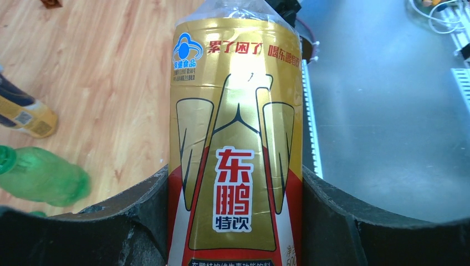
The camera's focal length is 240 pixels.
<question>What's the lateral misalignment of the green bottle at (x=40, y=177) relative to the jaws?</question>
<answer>8.8 inches to the left</answer>
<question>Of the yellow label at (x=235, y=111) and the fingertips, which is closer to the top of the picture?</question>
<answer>the yellow label at (x=235, y=111)</answer>
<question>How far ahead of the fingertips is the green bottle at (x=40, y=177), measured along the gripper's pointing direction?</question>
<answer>2.0 inches</answer>
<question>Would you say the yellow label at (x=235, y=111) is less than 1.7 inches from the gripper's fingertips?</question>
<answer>no</answer>
